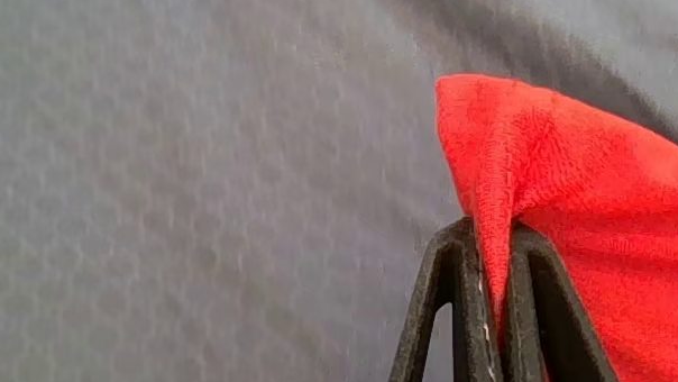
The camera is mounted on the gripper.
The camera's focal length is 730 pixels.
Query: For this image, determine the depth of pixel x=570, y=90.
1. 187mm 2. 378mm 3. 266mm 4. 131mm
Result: 1
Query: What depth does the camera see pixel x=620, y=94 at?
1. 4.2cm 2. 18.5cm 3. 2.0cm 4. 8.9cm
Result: 2
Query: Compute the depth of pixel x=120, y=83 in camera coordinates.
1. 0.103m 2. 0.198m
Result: 2
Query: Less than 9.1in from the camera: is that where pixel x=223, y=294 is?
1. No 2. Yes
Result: 2
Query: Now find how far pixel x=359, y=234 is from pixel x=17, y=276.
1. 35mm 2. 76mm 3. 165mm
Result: 2
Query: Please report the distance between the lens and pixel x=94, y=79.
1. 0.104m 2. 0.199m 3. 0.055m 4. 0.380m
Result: 2
